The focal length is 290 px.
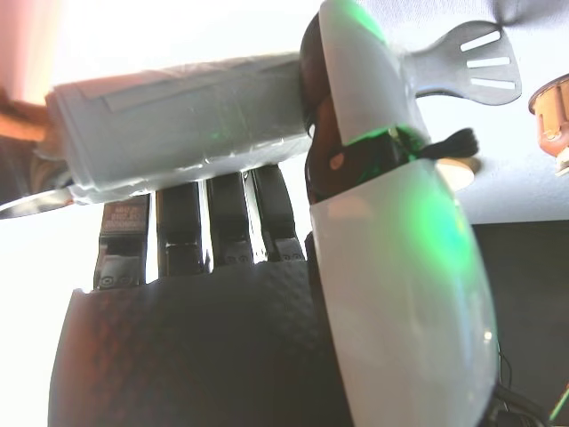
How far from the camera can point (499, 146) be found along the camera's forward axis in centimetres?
27.3

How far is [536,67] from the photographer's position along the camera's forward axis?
166 millimetres

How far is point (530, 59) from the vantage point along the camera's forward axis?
16.1 cm

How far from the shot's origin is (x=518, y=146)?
10.58 inches

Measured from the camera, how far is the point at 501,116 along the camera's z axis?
222 millimetres
